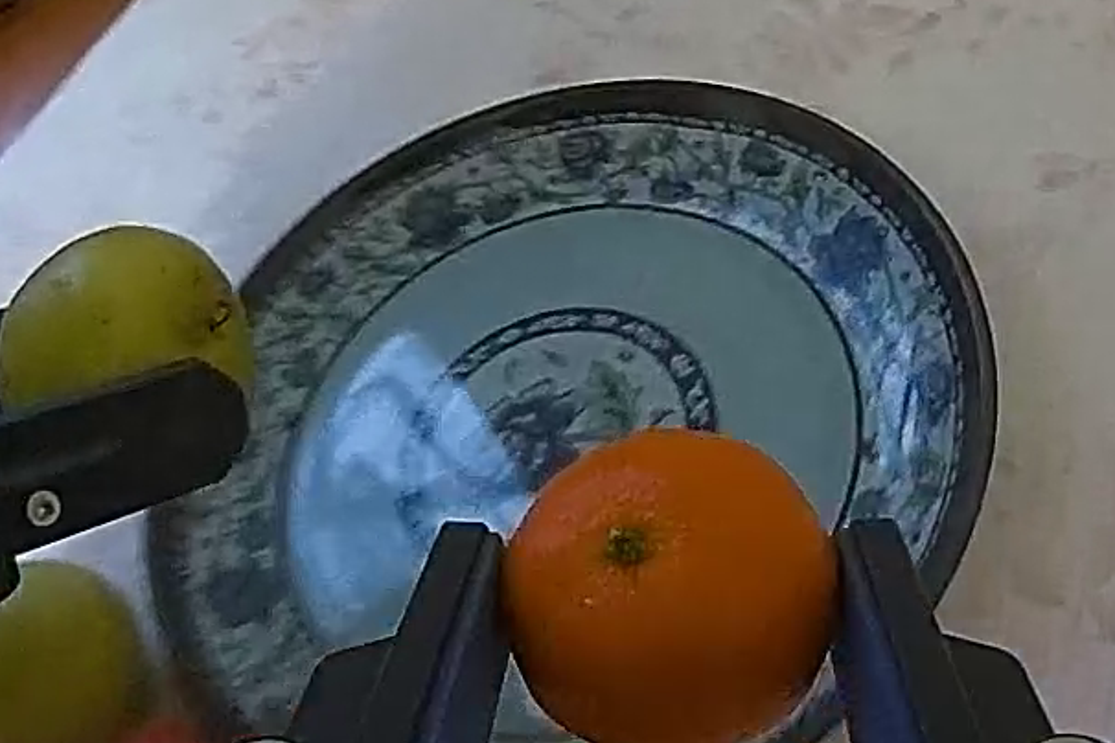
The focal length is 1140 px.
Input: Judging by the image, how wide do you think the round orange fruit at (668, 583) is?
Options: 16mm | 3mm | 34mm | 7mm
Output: 34mm
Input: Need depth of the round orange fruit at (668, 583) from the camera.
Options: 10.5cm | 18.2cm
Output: 10.5cm
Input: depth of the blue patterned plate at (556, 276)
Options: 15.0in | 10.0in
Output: 10.0in
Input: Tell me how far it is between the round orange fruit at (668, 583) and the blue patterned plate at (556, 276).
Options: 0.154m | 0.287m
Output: 0.154m
